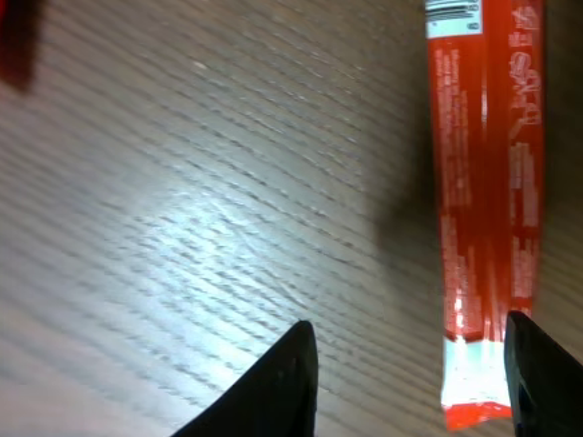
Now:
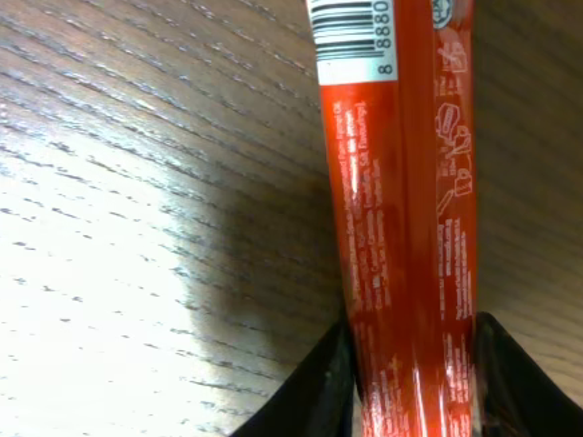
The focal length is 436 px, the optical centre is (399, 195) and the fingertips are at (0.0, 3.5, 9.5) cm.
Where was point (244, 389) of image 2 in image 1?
[358, 267]
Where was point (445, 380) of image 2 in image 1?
[512, 276]
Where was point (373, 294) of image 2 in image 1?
[457, 193]
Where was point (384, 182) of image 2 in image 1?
[469, 108]
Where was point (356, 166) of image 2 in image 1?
[449, 95]
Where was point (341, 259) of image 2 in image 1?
[436, 167]
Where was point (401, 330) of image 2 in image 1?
[477, 225]
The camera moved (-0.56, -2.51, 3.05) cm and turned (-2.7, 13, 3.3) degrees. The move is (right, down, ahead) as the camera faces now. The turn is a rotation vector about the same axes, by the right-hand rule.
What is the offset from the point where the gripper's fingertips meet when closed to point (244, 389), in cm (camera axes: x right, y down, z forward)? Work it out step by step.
In image 1: (358, 267)
Lens distortion: small
Without the rotation = (358, 267) rotated by (2.7, -13, -3.3) degrees = (259, 254)
Parallax in y = 254 - 389 = -135 px
Pixels from centre = 254 - 195 = 59 px
Depth = (focal length * move down - pixels from centre * move ahead) / parallax = (436 * (-2.51) - 59 * 3.05) / (-135) = (-1094.36 - 179.95) / (-135) = -1274.31 / (-135) = 9.4 cm
Right of the camera = (x - centre x) * depth / focal length = (244 - 399) * 9.4 / 436 = -3.3 cm
Down from the camera = (y - centre y) * depth / focal length = (389 - 195) * 9.4 / 436 = 4.2 cm
Offset = (right, down, depth) - fingertips = (-3.3, 4.2, 9.4) - (0.0, 3.5, 9.5) = (-3.3, 0.7, -0.1) cm
Would the fingertips close on that exact spot? maybe
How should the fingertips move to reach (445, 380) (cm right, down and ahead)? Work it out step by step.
In image 1: (512, 276)
Lens distortion: small
Without the rotation = (512, 276) rotated by (2.7, -13, -3.3) degrees = (414, 249)
Parallax in y = 249 - 380 = -131 px
Pixels from centre = 249 - 195 = 54 px
Depth = (focal length * move down - pixels from centre * move ahead) / parallax = (436 * (-2.51) - 54 * 3.05) / (-131) = (-1094.36 - 164.7) / (-131) = -1259.06 / (-131) = 9.6 cm
Right of the camera = (x - centre x) * depth / focal length = (445 - 399) * 9.6 / 436 = 1.0 cm
Down from the camera = (y - centre y) * depth / focal length = (380 - 195) * 9.6 / 436 = 4.1 cm
Offset = (right, down, depth) - fingertips = (1.0, 4.1, 9.6) - (0.0, 3.5, 9.5) = (1.0, 0.6, 0.1) cm
Would the fingertips close on that exact spot? yes
